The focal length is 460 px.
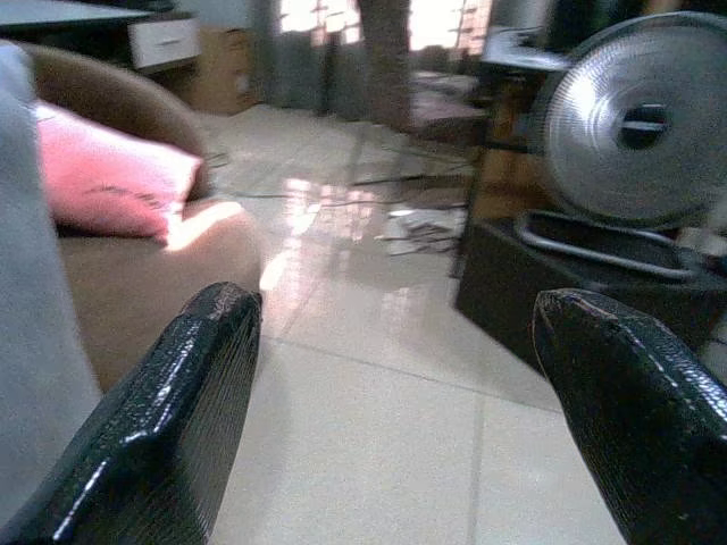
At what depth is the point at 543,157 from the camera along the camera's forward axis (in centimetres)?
108.0

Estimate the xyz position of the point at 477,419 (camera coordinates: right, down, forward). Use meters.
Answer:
(0.251, 0.331, 1.026)

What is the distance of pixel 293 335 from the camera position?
1.203 m

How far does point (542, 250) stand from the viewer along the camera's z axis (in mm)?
1081

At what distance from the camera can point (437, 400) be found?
41.70 inches

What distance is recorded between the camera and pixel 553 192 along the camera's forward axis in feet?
3.573

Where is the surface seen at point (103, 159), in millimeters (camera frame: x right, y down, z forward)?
(-480, -205, 844)

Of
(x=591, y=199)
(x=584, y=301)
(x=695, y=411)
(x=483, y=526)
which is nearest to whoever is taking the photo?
(x=695, y=411)

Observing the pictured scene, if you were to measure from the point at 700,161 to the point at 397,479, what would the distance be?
88.6 cm

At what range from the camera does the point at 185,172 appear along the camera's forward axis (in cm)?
94.1

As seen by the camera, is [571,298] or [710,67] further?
[710,67]

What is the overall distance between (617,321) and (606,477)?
0.026 m

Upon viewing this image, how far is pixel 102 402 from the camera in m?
0.064

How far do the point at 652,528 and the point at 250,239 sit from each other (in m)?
0.938

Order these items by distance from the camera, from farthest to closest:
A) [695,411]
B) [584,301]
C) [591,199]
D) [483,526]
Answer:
[591,199] → [483,526] → [584,301] → [695,411]

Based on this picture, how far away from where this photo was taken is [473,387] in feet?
3.608

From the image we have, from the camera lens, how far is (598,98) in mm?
1005

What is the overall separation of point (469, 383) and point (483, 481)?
0.813 ft

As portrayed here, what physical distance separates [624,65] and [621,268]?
17.20 inches

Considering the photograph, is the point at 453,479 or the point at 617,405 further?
the point at 453,479

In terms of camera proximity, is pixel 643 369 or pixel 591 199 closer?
pixel 643 369

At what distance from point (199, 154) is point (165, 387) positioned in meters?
1.077

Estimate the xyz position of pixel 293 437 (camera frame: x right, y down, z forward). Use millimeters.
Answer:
(-147, 346, 955)
